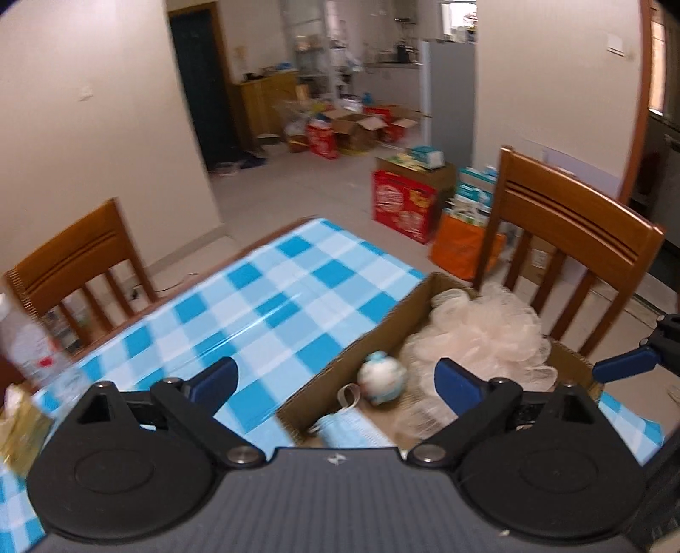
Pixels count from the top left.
Distance between pixel <131, 98> and the toy @ <383, 377> please
Report lengths in meters. Roughly is fine. Just the number.

1.94

Which is farther from the spot the photo was taken from, pixel <131, 98> or the box @ <370, 340>?

pixel <131, 98>

Who's closer to the camera, pixel <461, 133> or the toy @ <383, 377>?

toy @ <383, 377>

Depth estimate for pixel <349, 297>, please. Report lengths in meters. Roughly is fine. Just the number.

0.48

